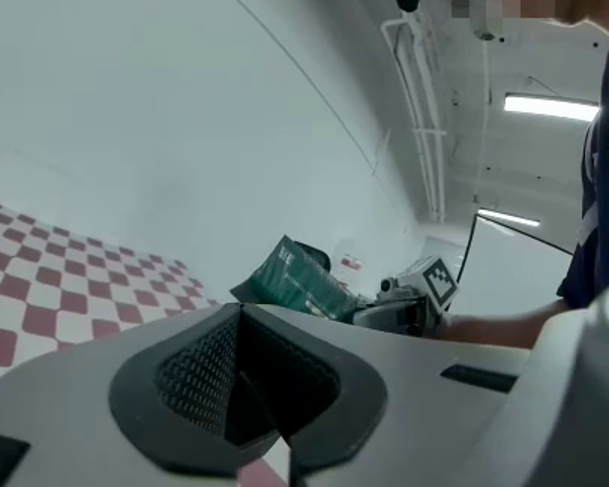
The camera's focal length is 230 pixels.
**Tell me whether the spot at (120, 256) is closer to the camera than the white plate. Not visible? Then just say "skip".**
skip

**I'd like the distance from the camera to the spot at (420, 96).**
1913mm.

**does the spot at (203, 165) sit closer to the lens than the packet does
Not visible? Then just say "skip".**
No.

